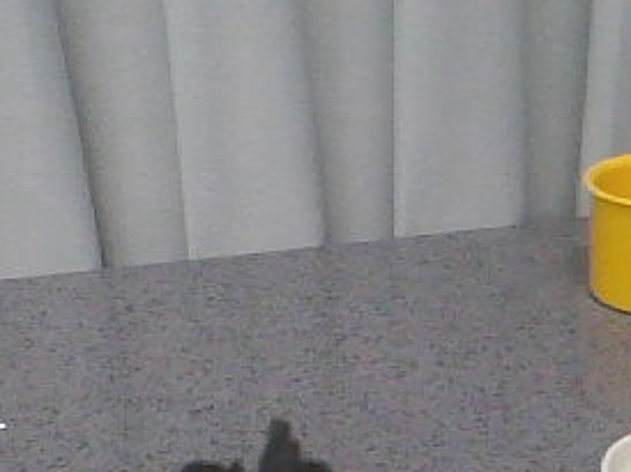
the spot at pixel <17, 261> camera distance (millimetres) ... 727
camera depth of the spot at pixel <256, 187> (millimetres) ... 732
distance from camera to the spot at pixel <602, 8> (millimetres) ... 713
